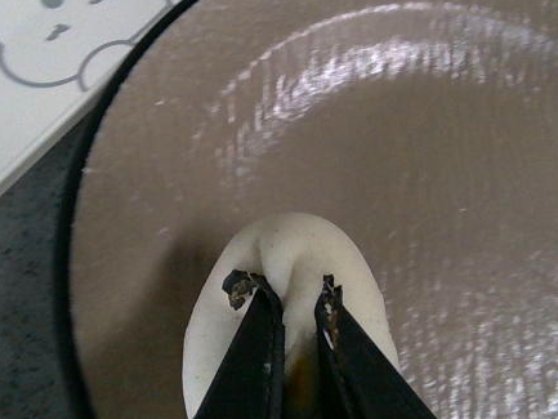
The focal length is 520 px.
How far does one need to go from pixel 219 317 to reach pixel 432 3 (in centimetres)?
13.8

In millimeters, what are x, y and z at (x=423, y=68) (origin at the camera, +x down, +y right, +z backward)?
(-49, 50, -180)

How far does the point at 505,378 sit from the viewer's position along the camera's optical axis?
0.480 ft

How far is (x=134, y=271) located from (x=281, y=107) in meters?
0.073

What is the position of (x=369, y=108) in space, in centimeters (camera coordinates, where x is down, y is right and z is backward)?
(-3.4, 3.0, -17.5)

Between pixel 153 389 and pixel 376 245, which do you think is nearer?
pixel 153 389

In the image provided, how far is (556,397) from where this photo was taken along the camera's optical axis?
0.145 m

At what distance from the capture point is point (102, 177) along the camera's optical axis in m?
0.135

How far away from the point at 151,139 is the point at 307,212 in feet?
0.170

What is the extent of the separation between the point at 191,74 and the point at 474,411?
125mm

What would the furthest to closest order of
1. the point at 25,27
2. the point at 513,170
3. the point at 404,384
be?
the point at 25,27 > the point at 513,170 > the point at 404,384

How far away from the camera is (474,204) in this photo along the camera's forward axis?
6.55 inches

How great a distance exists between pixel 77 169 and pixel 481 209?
12.2 centimetres

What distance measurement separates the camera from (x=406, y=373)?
0.145m

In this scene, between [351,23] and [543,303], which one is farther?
[351,23]

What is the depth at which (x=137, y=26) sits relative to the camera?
217 mm

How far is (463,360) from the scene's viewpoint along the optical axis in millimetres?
147

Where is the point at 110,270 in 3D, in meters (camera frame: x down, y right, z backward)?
(0.015, -0.043, -0.129)

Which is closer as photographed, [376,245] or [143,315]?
[143,315]

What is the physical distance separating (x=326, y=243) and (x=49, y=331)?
0.363ft

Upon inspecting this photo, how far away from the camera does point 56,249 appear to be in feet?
0.411

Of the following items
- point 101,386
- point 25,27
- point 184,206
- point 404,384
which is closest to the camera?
point 404,384

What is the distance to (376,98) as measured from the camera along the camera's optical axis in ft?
0.578
